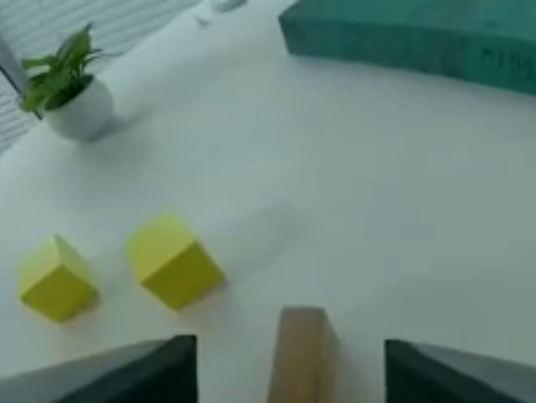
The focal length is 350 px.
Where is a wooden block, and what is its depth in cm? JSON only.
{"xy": [300, 394], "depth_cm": 9.4}
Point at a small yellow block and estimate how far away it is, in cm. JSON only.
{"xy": [176, 270], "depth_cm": 14.4}
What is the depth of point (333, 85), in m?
0.247
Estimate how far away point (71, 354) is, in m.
0.153
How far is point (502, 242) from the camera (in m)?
0.136
